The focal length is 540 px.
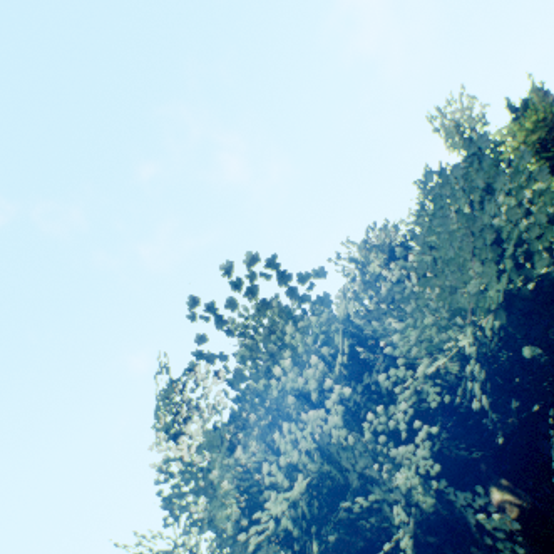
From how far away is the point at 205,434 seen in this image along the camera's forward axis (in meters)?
10.8

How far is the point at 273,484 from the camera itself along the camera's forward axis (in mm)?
8163

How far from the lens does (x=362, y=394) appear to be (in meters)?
10.1

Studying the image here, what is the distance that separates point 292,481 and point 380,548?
1.70 m

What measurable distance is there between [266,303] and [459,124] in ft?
159

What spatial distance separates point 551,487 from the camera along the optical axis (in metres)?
11.5

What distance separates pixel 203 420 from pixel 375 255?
4452cm

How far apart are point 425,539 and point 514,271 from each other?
13.5 feet

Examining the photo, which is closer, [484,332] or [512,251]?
[512,251]

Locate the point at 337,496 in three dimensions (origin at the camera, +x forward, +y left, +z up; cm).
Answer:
(840, -102, -365)

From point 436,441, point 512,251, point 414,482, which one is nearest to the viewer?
point 512,251

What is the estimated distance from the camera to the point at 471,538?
7301 mm

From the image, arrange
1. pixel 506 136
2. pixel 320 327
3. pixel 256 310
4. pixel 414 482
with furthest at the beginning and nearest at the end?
pixel 506 136 → pixel 256 310 → pixel 320 327 → pixel 414 482

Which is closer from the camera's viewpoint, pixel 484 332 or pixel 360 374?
pixel 484 332

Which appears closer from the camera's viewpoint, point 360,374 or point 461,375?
point 461,375

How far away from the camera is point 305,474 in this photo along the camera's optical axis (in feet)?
27.5

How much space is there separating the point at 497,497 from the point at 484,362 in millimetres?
2933

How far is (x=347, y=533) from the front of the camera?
783 cm

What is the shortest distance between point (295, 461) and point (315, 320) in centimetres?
302

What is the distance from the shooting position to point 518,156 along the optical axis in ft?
21.1

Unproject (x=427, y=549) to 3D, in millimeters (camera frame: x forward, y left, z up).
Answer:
(7266, -2229, -4021)

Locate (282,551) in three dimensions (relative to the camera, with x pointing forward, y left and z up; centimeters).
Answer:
(956, -11, -525)

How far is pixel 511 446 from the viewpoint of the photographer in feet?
32.8
